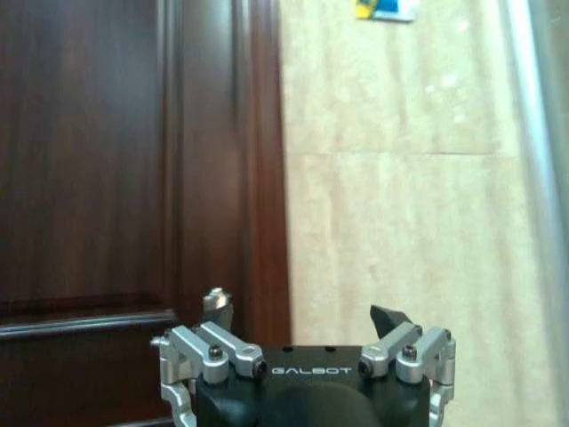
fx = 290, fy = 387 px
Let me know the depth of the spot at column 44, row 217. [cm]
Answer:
53.8 cm
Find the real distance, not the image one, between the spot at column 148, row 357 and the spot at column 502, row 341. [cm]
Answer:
66.9 cm
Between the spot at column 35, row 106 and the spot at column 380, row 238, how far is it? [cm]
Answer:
69.0 cm
